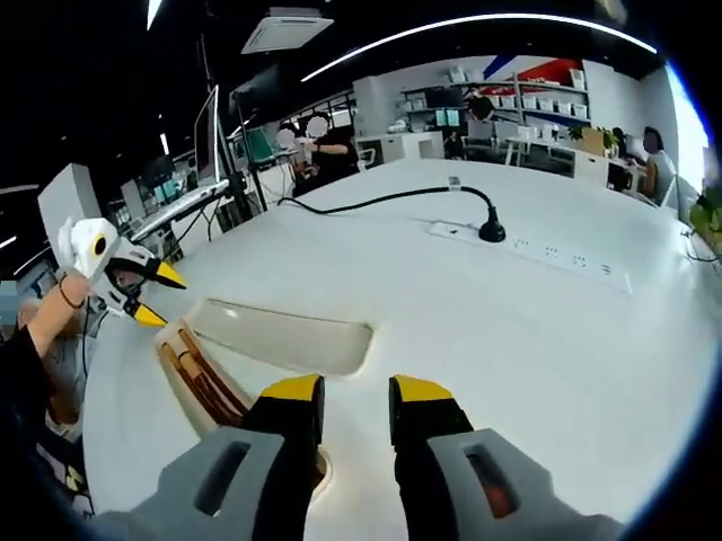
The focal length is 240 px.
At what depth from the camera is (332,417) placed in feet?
0.428

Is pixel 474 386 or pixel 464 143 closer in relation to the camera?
pixel 474 386

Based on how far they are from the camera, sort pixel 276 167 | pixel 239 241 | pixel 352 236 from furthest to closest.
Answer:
1. pixel 276 167
2. pixel 239 241
3. pixel 352 236

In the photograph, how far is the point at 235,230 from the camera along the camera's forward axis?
52.2cm

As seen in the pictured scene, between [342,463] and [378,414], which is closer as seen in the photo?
[342,463]

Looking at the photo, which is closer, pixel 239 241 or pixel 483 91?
pixel 239 241

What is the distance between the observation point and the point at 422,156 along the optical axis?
3.074 meters

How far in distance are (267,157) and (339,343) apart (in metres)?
1.689

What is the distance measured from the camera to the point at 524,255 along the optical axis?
0.749 feet

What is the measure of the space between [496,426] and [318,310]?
7.07 inches

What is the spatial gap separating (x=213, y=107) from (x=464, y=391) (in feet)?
2.146

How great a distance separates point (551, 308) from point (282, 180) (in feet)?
6.661

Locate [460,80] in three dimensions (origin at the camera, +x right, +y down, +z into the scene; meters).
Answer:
(1.920, -3.523, 3.080)

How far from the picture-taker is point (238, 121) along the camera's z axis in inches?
57.30

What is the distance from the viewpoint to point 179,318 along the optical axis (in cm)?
25.2

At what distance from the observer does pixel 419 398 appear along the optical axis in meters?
0.082

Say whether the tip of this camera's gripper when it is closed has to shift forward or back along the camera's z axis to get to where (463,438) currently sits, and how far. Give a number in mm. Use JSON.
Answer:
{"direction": "back", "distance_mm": 75}

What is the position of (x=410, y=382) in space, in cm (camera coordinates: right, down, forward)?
(2.3, 5.0, 9.5)

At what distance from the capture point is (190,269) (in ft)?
1.263

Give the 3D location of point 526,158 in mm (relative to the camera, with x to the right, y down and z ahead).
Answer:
(2487, -1643, 2585)

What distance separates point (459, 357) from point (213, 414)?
188 mm

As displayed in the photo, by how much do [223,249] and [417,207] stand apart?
38.4cm

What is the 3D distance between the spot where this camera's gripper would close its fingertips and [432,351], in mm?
55

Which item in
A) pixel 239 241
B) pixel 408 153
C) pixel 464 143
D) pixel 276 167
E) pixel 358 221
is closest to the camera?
pixel 358 221

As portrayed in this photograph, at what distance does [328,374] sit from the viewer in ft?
0.525

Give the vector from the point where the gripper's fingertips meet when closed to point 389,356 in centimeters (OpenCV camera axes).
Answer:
(1.2, 0.8, 3.7)

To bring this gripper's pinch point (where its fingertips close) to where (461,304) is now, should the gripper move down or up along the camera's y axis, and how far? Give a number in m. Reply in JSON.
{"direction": "up", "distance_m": 0.025}
